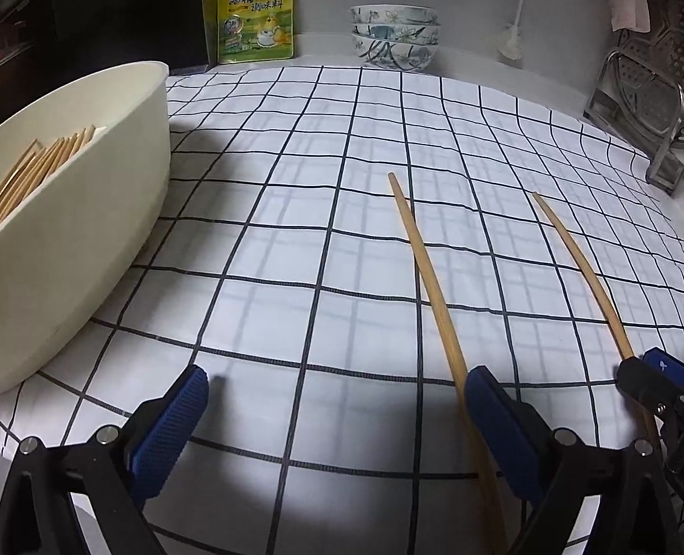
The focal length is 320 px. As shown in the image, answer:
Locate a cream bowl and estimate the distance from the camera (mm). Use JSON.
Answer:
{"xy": [74, 252], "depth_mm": 95}

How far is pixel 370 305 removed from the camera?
0.146 m

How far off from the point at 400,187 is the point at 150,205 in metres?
0.152

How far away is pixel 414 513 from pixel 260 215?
0.546 feet

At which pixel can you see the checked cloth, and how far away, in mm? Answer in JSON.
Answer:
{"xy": [285, 220], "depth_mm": 178}

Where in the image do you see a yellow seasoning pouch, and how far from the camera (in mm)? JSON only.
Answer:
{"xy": [256, 15], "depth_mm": 371}

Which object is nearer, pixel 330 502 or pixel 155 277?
pixel 330 502

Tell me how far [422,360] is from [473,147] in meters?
0.212

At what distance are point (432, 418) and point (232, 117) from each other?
28.9 cm

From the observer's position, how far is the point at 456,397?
0.120 m

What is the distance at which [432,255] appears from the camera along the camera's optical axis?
0.548ft

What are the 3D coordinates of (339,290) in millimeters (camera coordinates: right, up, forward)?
(-1, -6, 150)

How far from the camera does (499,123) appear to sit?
29.8 cm

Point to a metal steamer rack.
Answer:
(680,73)

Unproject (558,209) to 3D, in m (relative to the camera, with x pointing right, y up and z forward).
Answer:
(0.171, 0.053, 0.209)

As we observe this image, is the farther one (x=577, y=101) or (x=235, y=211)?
(x=577, y=101)

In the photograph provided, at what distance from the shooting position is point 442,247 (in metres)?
0.172

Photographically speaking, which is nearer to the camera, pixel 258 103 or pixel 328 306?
pixel 328 306

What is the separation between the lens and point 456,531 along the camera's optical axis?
0.276ft

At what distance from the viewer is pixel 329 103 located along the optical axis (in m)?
0.289

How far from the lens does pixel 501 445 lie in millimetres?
78
